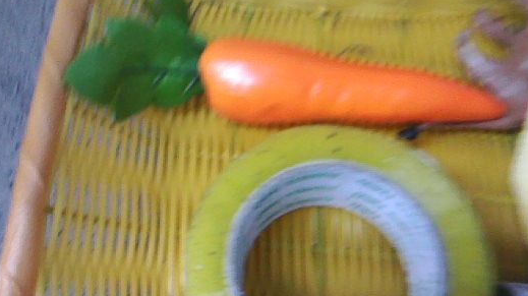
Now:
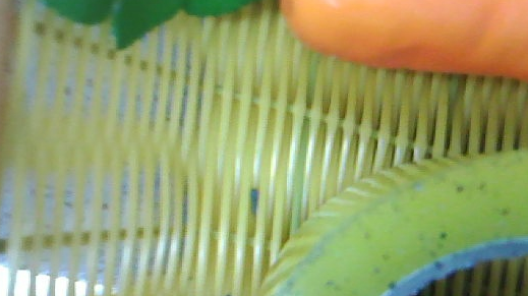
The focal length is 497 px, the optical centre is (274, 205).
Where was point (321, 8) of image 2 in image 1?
[220, 92]
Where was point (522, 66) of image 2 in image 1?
[337, 112]
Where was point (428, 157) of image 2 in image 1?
hidden
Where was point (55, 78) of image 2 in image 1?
[81, 133]
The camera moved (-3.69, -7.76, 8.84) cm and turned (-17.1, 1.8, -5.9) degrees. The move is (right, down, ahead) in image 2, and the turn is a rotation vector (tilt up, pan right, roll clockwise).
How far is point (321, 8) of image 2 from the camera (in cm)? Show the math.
Match in image 1: (220, 92)
Lens distortion: small
Corrected for the turn = (220, 92) rotated by (17.1, -1.8, 5.9) degrees = (218, -88)
Disparity in x = 218 − 321 = -103 px
Pixels from centre = 218 − 274 = -56 px
Depth = (focal length × move right − pixels from centre × move ahead) ÷ disparity = (497 × (-3.69) − (-56) × 8.84) ÷ (-103) = (-1833.93 − (-495.04)) ÷ (-103) = -1338.89 ÷ (-103) = 13.0 cm
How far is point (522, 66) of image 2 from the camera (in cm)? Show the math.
Match in image 1: (337, 112)
Lens distortion: small
Corrected for the turn = (337, 112) rotated by (17.1, -1.8, 5.9) degrees = (345, -48)
Disparity in x = 345 − 522 = -177 px
Pixels from centre = 345 − 274 = 71 px
Depth = (focal length × move right − pixels from centre × move ahead) ÷ disparity = (497 × (-3.69) − 71 × 8.84) ÷ (-177) = (-1833.93 − 627.64) ÷ (-177) = -2461.57 ÷ (-177) = 13.9 cm
